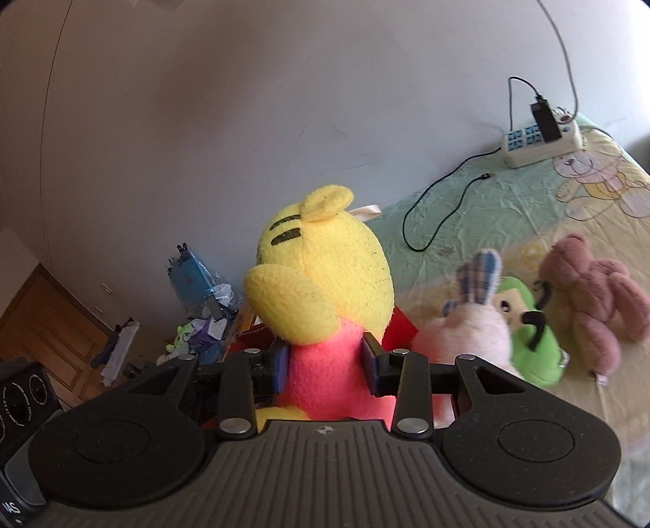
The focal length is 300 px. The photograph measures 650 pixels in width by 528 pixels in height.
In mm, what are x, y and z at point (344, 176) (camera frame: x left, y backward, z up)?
(-44, -700, 205)

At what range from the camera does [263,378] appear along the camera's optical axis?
0.093 meters

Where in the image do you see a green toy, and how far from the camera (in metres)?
[531, 337], 0.213 metres

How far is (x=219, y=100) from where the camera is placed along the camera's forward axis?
0.619m

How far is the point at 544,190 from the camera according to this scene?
376mm

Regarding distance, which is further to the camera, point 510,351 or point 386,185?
point 386,185

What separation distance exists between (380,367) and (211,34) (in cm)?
73.0

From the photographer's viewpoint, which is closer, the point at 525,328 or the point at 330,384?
the point at 330,384

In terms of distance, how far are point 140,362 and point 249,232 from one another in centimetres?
86.3

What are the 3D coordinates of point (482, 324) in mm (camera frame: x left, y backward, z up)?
(-124, -213, -49)

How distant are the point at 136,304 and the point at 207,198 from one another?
3.752 feet

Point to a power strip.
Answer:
[540, 141]

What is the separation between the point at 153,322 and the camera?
1.635m

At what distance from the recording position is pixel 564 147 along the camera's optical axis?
0.366 m

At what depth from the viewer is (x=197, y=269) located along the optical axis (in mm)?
1005

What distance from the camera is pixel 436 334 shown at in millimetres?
244

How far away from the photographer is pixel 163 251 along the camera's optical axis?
3.560 feet

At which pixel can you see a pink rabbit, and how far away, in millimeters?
(471, 325), 216 millimeters

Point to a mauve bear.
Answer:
(589, 300)

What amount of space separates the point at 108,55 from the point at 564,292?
1.118m

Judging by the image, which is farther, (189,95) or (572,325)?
(189,95)

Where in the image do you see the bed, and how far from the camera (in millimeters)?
(508, 211), 416 millimeters
